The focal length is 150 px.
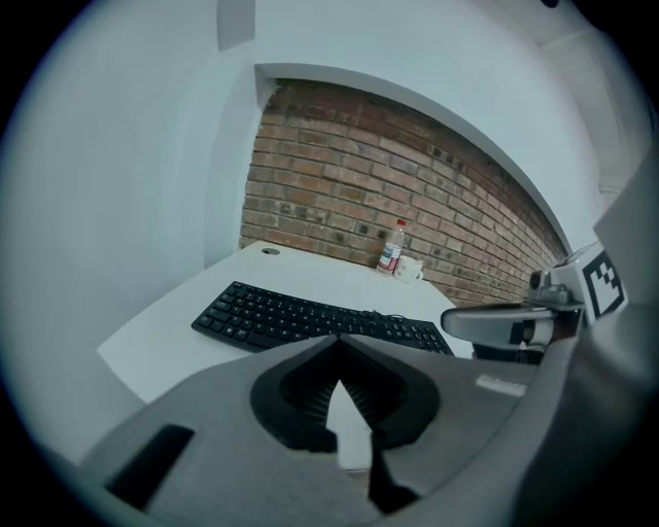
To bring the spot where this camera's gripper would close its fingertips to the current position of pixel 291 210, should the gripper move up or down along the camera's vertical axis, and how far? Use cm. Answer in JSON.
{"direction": "up", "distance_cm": 25.4}

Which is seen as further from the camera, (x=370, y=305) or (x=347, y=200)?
(x=347, y=200)

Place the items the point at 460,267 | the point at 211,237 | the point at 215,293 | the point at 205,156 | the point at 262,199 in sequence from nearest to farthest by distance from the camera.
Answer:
the point at 215,293 < the point at 205,156 < the point at 211,237 < the point at 262,199 < the point at 460,267

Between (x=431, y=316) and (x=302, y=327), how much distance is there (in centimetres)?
37.2

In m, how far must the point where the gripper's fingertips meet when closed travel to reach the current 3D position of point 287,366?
0.056

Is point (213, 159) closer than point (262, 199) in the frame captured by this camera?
Yes

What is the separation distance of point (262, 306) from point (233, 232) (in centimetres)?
47.8

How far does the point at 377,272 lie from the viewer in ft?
2.031

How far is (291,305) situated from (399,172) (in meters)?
0.600

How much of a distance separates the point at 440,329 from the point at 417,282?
0.312 metres

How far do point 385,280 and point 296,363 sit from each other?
53.7cm

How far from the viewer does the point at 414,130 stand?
470 mm

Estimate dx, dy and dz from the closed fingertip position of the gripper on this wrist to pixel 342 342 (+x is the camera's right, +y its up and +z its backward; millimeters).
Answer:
(-2, -1, 12)

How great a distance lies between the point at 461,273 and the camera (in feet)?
2.212

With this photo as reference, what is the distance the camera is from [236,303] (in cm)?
22.5

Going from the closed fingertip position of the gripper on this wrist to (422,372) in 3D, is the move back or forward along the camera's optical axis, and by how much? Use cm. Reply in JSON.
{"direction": "back", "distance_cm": 5.8}

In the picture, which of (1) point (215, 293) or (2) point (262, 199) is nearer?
(1) point (215, 293)

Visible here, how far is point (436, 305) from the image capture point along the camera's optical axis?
0.463 m

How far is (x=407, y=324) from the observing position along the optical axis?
0.936ft

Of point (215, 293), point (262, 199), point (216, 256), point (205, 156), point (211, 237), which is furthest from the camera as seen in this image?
point (262, 199)

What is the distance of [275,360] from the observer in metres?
0.068

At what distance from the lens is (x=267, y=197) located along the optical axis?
557mm

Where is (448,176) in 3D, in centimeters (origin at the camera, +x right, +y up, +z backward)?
(49.0, 36.7, -52.8)

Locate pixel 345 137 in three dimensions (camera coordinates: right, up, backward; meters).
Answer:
(0.044, 0.467, -0.490)

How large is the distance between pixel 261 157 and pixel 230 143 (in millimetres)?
139

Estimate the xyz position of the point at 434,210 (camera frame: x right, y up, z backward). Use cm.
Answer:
(42.5, 22.0, -57.7)

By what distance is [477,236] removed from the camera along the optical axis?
24.06 inches
